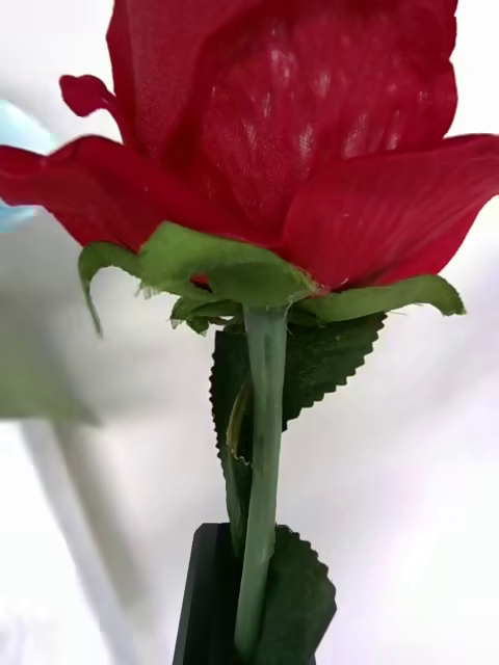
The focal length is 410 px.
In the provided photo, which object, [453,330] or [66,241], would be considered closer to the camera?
[66,241]

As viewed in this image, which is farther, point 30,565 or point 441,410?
point 441,410

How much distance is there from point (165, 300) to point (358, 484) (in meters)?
0.153

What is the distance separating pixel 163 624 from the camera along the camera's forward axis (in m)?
0.214

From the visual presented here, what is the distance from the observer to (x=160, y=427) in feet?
0.656

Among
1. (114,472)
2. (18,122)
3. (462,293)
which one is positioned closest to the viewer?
(18,122)

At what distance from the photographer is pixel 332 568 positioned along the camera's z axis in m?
0.239

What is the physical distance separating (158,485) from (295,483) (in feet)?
0.245

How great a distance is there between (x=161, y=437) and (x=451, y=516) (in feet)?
0.641

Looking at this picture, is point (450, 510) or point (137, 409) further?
point (450, 510)

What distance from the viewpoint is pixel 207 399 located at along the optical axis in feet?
0.672

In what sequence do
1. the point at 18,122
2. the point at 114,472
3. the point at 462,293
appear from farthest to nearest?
the point at 462,293 > the point at 114,472 > the point at 18,122

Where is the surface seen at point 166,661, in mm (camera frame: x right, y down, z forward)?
(-43, 178, 217)

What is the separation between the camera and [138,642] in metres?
0.211

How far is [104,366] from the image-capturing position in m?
0.189

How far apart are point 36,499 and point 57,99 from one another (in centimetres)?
17.6

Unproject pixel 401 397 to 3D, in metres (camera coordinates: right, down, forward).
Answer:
(0.090, 0.038, 0.237)

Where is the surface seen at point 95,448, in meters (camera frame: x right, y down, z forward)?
(-0.072, 0.055, 0.193)

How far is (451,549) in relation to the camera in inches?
10.39

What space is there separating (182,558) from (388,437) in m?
0.132

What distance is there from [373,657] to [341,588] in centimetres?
6.0

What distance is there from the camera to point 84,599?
0.639ft

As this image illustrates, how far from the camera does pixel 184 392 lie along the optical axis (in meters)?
0.201
